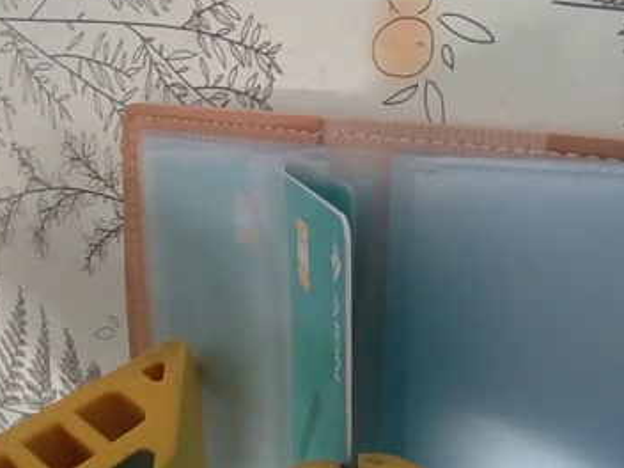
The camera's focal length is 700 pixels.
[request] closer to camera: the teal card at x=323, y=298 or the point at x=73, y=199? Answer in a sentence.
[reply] The teal card at x=323, y=298 is in front.
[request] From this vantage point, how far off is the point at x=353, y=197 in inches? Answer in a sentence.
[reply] It's about 5.4 inches away.
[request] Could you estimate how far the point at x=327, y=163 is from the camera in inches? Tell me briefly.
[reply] Around 5.5 inches.
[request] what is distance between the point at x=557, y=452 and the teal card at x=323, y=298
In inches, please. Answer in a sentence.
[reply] The distance is about 1.9 inches.
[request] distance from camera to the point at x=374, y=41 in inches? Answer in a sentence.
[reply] Its depth is about 5.1 inches.
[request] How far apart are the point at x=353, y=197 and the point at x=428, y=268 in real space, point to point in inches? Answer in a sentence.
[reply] That's roughly 0.8 inches.
